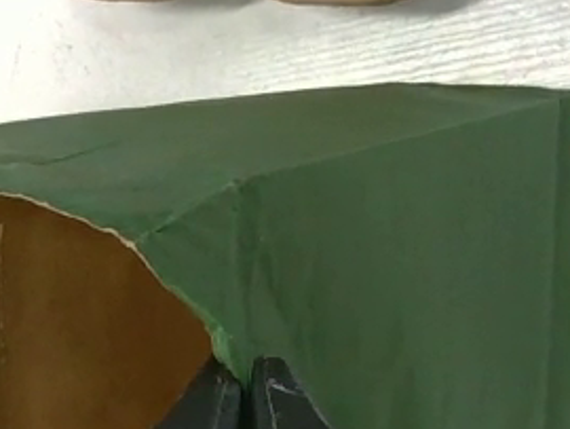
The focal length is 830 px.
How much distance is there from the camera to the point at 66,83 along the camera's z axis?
494 mm

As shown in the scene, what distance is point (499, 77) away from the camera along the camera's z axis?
38.4cm

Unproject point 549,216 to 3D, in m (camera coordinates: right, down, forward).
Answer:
(0.102, 0.001, 0.324)

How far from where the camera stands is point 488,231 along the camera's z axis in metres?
0.266

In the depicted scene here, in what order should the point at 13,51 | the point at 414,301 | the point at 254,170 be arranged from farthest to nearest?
1. the point at 13,51
2. the point at 414,301
3. the point at 254,170

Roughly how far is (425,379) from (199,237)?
0.113 meters

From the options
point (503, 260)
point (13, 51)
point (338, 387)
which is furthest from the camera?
point (13, 51)

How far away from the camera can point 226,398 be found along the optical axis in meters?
0.115

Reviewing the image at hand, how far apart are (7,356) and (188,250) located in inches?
5.34

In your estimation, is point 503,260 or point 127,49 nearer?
point 503,260

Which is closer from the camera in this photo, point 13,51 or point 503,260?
point 503,260

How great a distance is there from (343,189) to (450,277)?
7.1 cm

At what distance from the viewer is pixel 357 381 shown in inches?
7.47

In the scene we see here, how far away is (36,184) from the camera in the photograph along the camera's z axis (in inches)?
5.81

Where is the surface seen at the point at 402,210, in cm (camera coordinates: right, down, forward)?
(2.9, -0.1, 20.8)

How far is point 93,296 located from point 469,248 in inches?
4.75

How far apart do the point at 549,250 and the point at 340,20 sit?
159mm

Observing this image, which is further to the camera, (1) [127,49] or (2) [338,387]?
(1) [127,49]

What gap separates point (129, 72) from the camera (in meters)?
0.473

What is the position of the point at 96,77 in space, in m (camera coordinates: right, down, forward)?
(-0.110, -0.079, 0.484)

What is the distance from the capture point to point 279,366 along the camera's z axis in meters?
0.132

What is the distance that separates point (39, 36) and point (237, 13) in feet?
0.449

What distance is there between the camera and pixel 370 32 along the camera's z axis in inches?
16.09
